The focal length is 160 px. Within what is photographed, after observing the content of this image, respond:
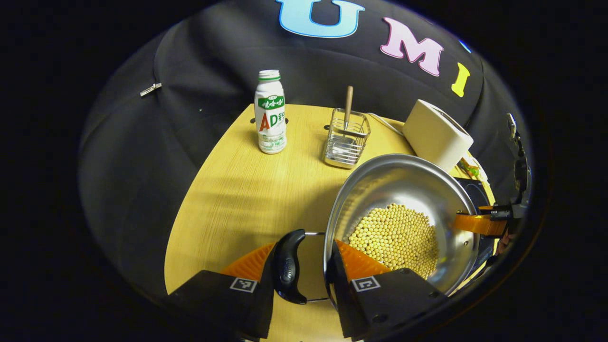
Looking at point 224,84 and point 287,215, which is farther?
point 224,84

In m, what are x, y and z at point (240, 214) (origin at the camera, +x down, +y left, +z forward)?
(0.070, 0.097, 0.211)

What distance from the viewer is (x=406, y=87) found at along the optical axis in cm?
45.3

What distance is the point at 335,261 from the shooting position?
8.8cm

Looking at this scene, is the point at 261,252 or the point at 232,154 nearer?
the point at 261,252

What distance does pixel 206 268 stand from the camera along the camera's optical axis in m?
0.139

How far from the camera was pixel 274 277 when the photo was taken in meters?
0.075

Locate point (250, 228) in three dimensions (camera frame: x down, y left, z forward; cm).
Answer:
(8.9, 7.7, 19.9)

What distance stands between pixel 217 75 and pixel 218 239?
609mm

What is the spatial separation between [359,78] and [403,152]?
0.377 metres

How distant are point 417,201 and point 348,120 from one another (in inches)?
8.98

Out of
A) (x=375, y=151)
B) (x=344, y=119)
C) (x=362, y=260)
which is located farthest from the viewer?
(x=375, y=151)

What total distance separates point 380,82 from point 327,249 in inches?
26.87

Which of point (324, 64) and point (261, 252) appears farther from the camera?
point (324, 64)

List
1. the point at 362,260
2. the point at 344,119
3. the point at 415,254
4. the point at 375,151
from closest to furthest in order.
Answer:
the point at 362,260 → the point at 415,254 → the point at 344,119 → the point at 375,151

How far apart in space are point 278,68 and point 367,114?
40.3 centimetres

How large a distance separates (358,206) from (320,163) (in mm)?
148

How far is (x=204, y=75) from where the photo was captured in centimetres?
36.8

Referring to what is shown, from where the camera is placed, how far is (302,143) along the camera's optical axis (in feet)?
1.148

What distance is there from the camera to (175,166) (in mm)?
469

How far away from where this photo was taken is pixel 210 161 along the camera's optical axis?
0.280 meters

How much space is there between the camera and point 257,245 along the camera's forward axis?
18.2cm

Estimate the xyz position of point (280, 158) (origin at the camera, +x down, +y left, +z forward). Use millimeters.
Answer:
(-37, 46, 308)
